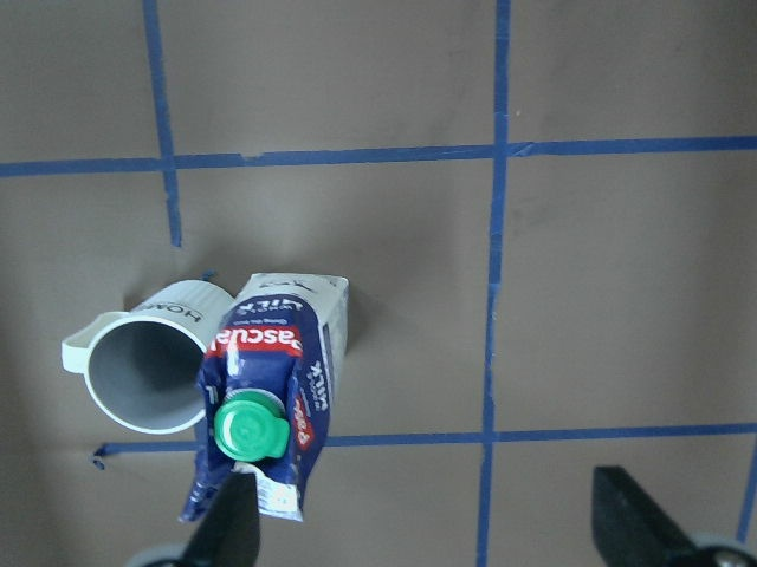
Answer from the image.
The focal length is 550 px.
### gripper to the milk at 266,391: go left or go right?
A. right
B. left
B.

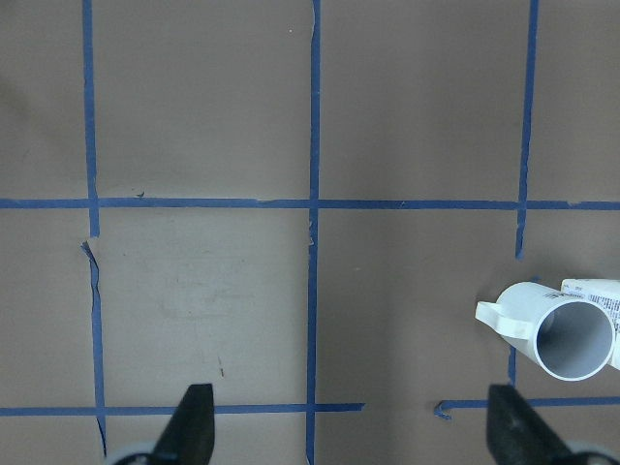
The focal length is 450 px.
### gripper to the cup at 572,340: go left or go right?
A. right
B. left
A.

